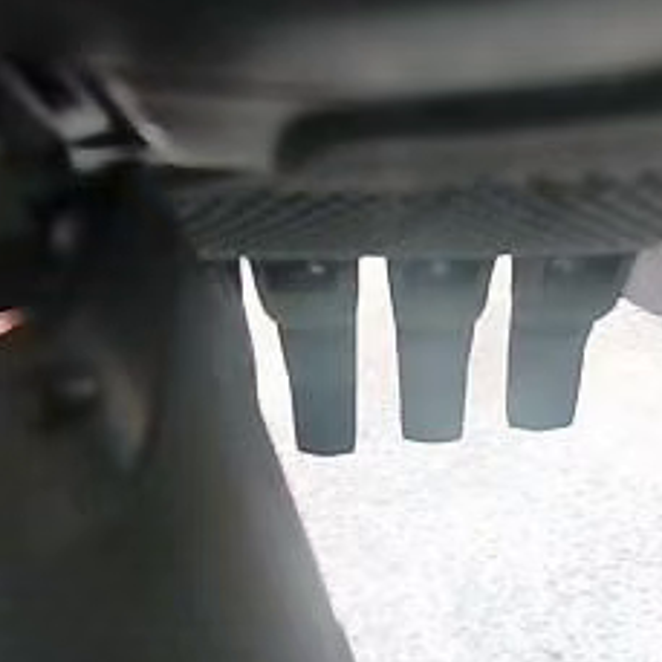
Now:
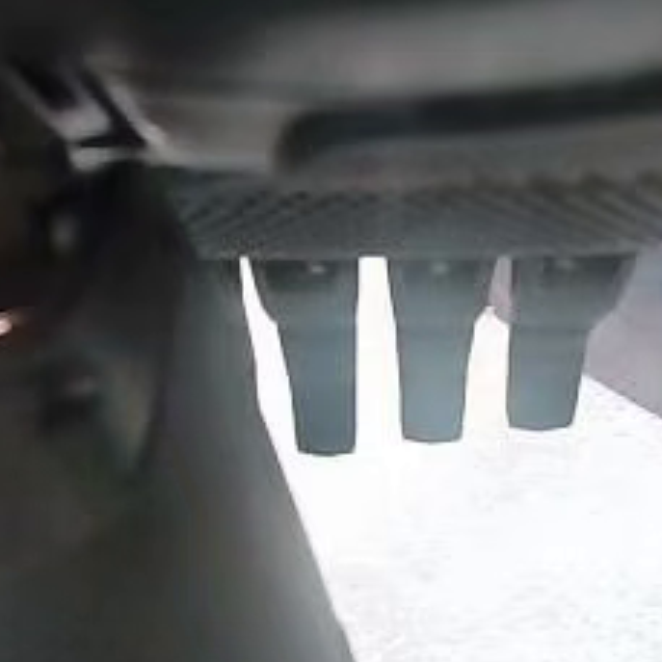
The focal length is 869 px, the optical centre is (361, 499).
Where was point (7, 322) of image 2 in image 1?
on the gripper
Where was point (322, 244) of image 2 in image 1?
on the gripper
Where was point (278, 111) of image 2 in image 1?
on the gripper
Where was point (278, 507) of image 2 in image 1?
on the gripper
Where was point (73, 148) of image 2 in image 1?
on the gripper
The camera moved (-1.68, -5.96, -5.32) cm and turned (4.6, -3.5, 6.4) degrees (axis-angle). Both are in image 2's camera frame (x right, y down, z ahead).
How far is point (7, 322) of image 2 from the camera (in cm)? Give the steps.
Match in image 1: it moves with the camera, so can't triangulate
Depth ≈ 5.7 cm
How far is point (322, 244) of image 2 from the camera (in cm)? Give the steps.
Match in image 1: it moves with the camera, so can't triangulate
Depth ≈ 7.8 cm
